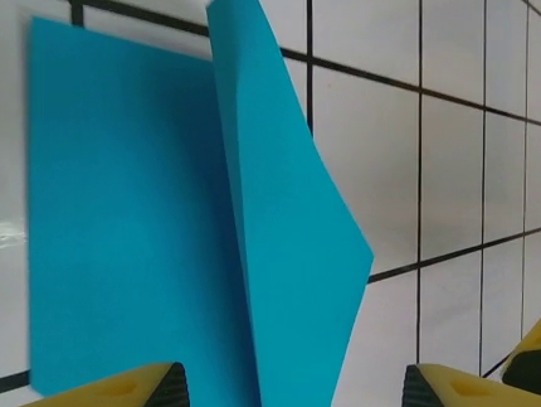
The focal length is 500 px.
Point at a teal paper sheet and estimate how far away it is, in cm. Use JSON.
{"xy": [196, 240], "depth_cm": 16.6}
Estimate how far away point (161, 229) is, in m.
0.156
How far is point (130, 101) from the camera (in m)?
0.146
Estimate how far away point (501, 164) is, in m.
0.388
